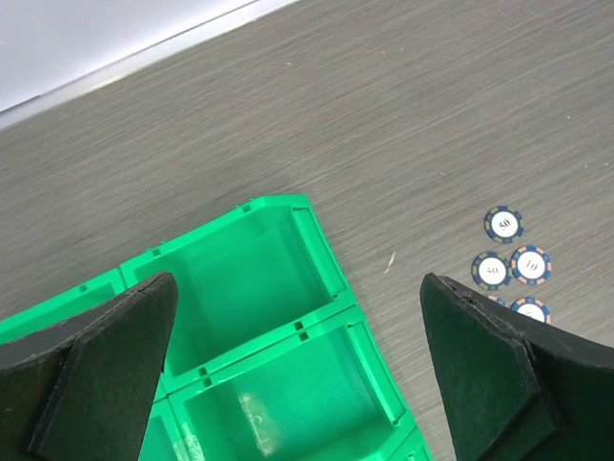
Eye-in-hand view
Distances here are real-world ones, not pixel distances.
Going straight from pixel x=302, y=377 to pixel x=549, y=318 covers 25.5 centimetres.
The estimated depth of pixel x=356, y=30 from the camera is 48.6 centimetres.
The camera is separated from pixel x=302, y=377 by 41.4 centimetres.
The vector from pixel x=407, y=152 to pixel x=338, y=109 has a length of 9.2 centimetres.
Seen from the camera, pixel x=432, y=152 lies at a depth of 45.2 centimetres.
